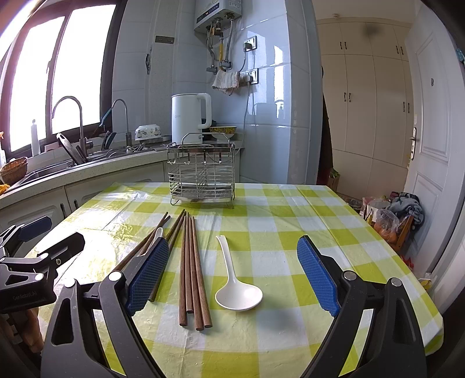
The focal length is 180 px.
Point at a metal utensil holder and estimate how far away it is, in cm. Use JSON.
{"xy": [200, 175], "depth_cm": 40.8}
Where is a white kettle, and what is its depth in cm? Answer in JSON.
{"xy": [186, 110], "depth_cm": 73.4}
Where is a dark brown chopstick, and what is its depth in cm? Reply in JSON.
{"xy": [197, 313], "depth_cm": 17.2}
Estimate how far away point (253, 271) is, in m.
0.25
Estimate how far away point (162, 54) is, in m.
0.86
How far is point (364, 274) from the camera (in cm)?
21.5
